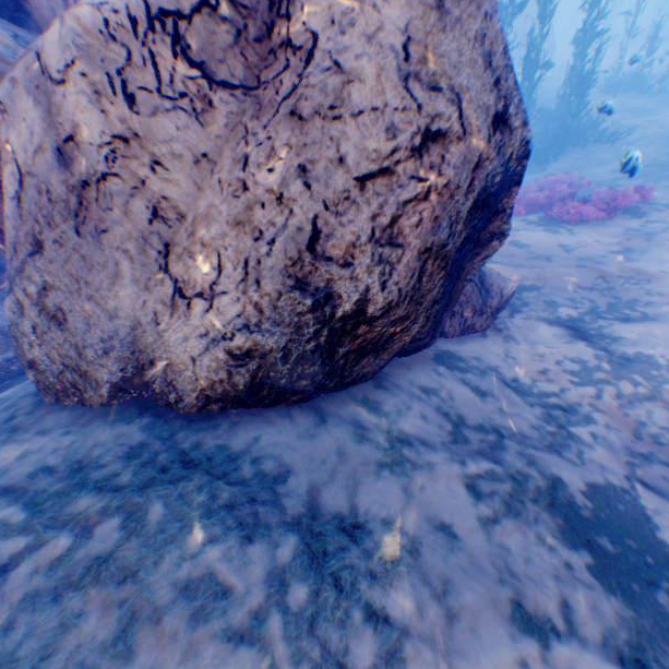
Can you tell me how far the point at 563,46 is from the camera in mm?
35557

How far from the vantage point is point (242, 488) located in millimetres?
2362

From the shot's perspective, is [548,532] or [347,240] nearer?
[347,240]

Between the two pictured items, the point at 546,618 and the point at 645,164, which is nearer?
the point at 546,618

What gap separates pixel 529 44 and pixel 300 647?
17.0 m

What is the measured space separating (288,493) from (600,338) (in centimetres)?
507

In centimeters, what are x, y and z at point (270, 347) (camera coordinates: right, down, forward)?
(-46, 9, 250)

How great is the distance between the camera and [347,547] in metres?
2.17

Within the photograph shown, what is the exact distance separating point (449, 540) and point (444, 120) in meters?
2.77

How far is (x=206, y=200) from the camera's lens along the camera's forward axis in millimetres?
2521

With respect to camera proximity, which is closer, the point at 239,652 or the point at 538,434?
the point at 239,652

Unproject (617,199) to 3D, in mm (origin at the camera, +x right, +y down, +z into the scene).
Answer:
(6442, -3091, 7934)

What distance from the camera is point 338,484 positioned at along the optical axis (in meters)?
2.46

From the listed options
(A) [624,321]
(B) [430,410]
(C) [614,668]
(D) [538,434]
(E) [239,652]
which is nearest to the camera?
(E) [239,652]

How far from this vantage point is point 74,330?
2.73 metres

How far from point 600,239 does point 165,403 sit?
8.49 metres

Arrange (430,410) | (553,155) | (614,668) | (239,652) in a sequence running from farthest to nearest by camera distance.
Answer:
(553,155) → (430,410) → (614,668) → (239,652)

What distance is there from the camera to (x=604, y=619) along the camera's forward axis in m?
2.26

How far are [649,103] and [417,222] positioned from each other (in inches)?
818

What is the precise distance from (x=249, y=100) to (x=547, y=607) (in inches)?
153

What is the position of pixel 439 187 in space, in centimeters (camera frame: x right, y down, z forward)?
(70, -99, 233)

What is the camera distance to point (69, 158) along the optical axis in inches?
96.1

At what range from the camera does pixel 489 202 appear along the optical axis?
9.02 ft
